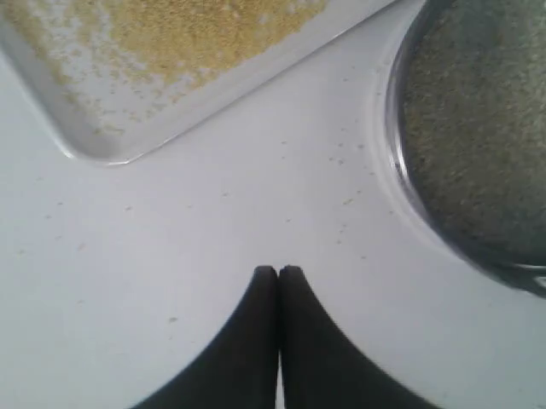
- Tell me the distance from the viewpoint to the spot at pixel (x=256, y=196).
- ~272 mm
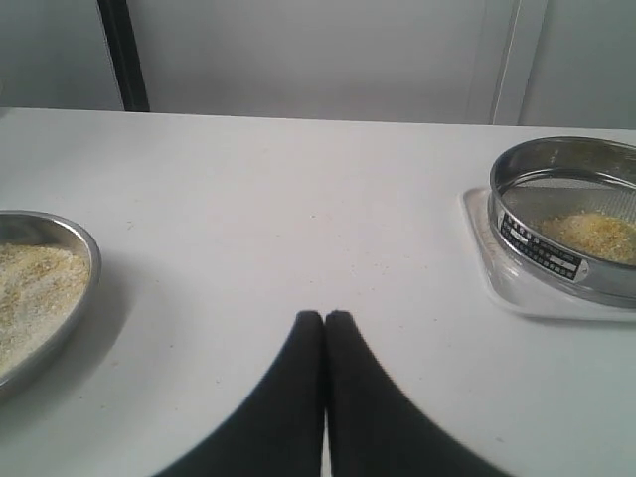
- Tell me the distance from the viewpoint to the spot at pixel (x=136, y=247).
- ~478 mm
